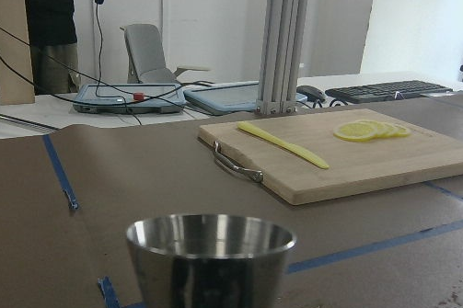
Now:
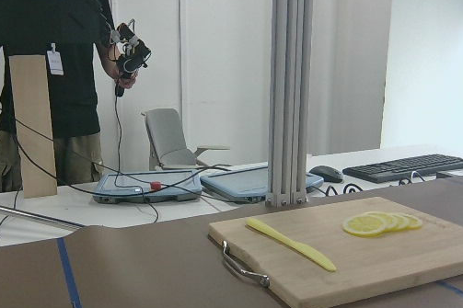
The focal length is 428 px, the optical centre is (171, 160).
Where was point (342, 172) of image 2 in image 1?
[325, 93]
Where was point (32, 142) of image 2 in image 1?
[7, 45]
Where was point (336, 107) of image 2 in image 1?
[319, 32]
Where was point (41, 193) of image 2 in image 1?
[18, 100]
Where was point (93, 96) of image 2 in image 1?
[70, 2]
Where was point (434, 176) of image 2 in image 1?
[415, 98]
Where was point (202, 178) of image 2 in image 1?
[185, 92]
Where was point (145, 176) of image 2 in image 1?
[127, 88]
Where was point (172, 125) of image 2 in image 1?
[152, 42]
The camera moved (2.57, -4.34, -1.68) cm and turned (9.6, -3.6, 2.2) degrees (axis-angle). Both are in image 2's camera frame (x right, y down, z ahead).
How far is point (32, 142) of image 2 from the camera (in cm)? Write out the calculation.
Match in image 1: (7, 45)
Lens distortion: small
Without the rotation = (7, 45) rotated by (-9.6, 3.6, -2.2) degrees = (39, 126)
Disparity in y = 126 − 142 = -16 px
Pixels from centre = 126 − 160 = -34 px
Depth = (focal length × move down − pixels from centre × move ahead) / disparity = (428 × (-4.34) − (-34) × (-1.68)) / (-16) = (-1857.52 − 57.12) / (-16) = -1914.64 / (-16) = 119.7 cm
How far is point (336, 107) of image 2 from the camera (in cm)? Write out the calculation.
Match in image 1: (319, 32)
Lens distortion: small
Without the rotation = (319, 32) rotated by (-9.6, 3.6, -2.2) degrees = (340, 99)
Disparity in y = 99 − 107 = -8 px, too small to triangulate
Depth by eye ≈ 268.5 cm
